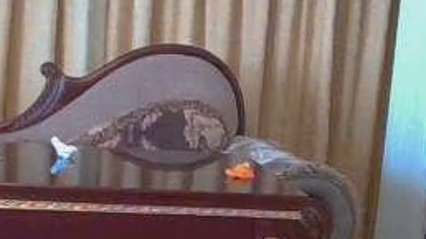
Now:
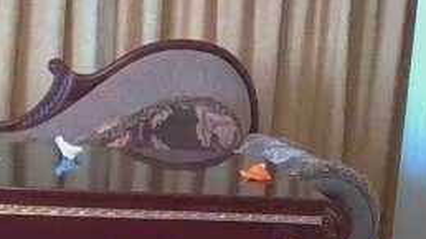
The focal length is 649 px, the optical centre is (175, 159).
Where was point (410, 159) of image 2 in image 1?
[391, 161]
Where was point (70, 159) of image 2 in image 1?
[64, 157]
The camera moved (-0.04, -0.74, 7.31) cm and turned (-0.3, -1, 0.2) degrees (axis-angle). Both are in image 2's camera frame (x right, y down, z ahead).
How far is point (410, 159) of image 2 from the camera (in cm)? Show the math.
Same point in image 1: (391, 161)
Lens distortion: small
Corrected for the turn = (391, 161) rotated by (0.3, 1, -0.2) degrees = (404, 157)
Parallax in x = 404 - 410 = -6 px, too small to triangulate
Depth ≈ 283.9 cm
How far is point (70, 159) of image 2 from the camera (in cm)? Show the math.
Same point in image 1: (64, 157)
Lens distortion: small
Corrected for the turn = (64, 157) rotated by (0.3, 1, -0.2) degrees = (76, 154)
Parallax in x = 76 - 70 = 6 px, too small to triangulate
Depth ≈ 122.2 cm
